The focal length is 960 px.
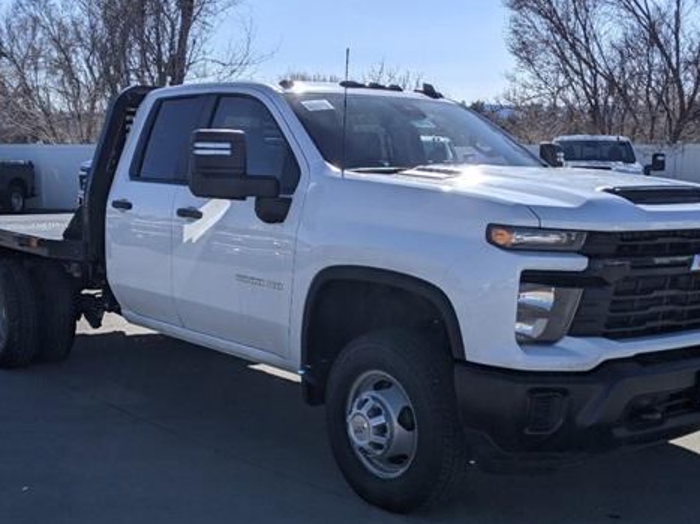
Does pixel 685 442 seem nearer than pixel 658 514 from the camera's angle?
No

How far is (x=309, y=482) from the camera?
4916 millimetres

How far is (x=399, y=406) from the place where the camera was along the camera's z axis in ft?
14.3

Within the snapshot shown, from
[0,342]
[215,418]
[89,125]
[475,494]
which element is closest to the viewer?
[475,494]

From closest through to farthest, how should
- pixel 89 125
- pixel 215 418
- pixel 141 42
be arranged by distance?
pixel 215 418
pixel 141 42
pixel 89 125

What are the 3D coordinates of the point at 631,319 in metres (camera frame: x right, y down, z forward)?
(1.19, 0.24, 4.02)

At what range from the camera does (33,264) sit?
24.5 ft

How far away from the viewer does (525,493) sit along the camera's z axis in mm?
4776

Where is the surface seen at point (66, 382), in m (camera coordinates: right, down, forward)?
(-2.07, 0.88, 7.05)

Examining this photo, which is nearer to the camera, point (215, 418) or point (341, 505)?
point (341, 505)

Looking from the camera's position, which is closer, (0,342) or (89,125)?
(0,342)

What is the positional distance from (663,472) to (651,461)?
17 centimetres

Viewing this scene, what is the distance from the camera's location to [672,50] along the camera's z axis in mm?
29632

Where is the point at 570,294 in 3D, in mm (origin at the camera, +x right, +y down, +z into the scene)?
(885, 129, 3836)

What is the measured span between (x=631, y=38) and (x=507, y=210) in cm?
2827

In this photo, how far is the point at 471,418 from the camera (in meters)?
3.94

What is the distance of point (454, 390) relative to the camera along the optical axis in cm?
407

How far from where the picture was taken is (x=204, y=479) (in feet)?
16.3

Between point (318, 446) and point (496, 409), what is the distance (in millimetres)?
1918

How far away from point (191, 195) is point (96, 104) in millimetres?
25804

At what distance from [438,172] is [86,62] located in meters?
26.7

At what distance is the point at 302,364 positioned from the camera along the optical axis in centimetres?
491

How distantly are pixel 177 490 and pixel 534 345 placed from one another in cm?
203
